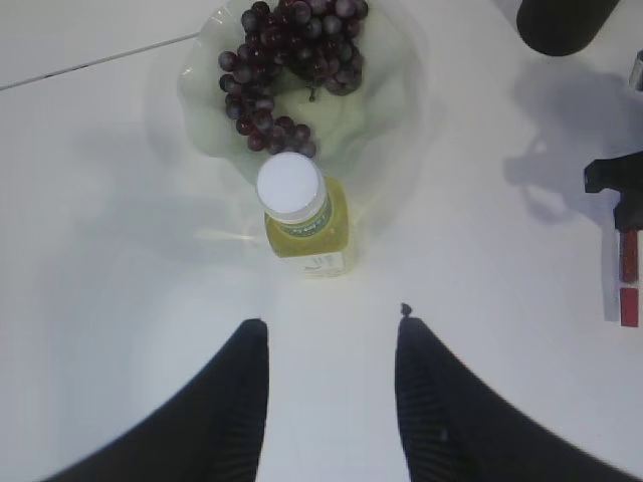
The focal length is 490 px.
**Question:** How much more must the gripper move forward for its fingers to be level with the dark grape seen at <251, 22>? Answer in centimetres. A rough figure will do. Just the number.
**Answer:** 41

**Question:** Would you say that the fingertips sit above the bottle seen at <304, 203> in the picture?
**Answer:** No

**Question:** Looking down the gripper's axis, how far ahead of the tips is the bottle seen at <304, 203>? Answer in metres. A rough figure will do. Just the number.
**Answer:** 0.17

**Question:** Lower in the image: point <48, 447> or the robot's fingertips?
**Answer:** Point <48, 447>

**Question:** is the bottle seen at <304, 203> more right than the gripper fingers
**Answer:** No

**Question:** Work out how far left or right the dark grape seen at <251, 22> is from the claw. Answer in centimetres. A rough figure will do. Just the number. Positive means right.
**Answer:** -7

